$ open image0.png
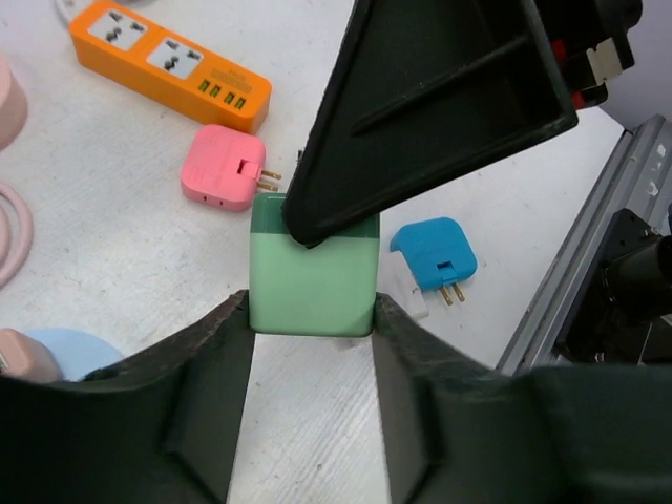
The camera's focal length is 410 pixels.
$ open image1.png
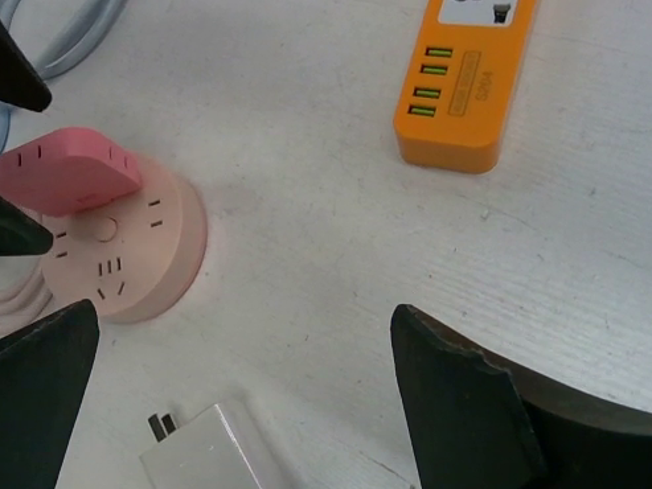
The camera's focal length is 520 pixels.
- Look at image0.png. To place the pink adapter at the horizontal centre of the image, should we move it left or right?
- right
